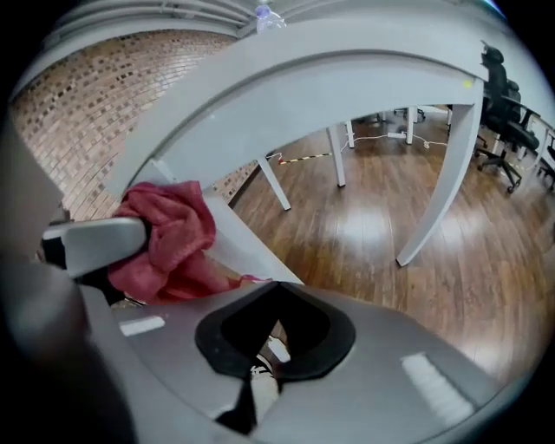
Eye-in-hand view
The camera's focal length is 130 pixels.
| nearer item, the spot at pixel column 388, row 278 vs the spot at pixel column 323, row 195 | The spot at pixel column 388, row 278. |
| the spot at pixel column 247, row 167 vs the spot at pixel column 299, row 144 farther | The spot at pixel column 299, row 144. |
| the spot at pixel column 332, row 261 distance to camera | 0.674m. |
